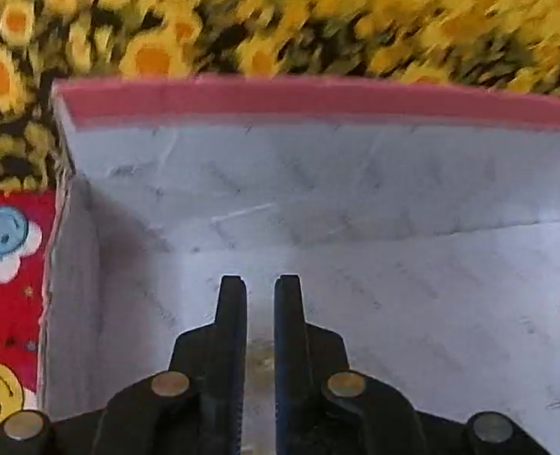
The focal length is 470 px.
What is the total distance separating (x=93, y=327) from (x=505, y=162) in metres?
0.165

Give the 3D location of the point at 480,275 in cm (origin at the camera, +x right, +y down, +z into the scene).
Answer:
(9.1, 2.3, 20.0)

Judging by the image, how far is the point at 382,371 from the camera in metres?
0.168

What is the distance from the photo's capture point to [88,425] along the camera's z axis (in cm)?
7.5

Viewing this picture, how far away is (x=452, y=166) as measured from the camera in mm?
167

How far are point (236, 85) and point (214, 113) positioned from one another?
11 mm

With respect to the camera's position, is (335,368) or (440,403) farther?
(440,403)

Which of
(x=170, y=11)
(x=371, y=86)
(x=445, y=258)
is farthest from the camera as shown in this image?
(x=445, y=258)

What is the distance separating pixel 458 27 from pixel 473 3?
1.2cm

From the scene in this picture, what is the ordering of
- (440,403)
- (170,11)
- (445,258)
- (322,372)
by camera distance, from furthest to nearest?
(445,258) → (440,403) → (170,11) → (322,372)

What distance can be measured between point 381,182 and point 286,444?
116mm

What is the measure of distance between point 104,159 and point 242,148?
41mm

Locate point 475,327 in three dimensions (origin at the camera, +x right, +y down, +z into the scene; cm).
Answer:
(8.2, 4.4, 18.4)

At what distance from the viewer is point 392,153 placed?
0.502 ft

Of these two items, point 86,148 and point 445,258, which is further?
point 445,258

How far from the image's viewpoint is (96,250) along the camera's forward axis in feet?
0.541

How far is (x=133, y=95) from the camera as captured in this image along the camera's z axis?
4.31 inches

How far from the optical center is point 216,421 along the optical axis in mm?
76

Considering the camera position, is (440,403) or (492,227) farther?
(492,227)

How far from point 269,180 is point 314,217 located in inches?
1.30

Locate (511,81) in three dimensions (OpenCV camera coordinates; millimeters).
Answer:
(106, -64, 188)

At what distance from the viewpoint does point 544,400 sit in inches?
6.60

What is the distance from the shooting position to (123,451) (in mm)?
64
